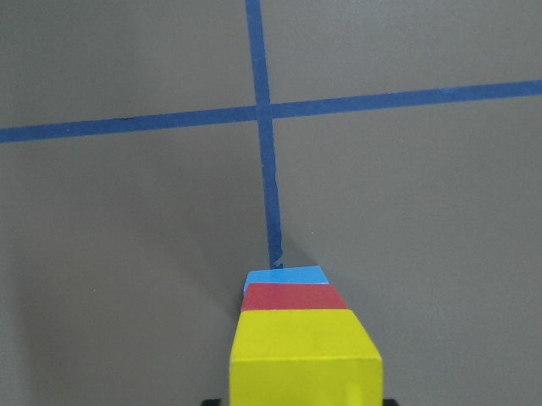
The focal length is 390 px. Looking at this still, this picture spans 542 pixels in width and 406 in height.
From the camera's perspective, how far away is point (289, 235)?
0.886ft

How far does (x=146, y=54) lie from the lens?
0.264 metres

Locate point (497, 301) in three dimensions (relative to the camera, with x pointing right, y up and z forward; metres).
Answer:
(0.155, -0.067, 0.269)

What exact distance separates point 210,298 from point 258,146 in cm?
11.0

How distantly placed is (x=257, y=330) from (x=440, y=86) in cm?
20.5

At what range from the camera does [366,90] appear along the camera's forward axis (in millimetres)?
263

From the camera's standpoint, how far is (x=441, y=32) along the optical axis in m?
0.259

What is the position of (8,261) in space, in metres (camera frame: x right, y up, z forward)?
(-0.184, -0.040, 0.275)

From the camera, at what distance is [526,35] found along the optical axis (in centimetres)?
25.8

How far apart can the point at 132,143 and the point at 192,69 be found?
0.211 feet

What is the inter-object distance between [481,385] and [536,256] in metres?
0.097

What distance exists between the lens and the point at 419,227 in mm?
268

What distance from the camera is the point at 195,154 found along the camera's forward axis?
26.8 centimetres

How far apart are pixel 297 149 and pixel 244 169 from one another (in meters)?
0.039

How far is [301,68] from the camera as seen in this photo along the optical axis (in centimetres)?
26.3

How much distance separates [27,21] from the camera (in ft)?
0.867

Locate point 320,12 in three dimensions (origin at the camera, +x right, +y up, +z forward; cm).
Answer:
(3.3, 12.8, 26.0)

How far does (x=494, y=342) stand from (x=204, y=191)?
22.6 centimetres
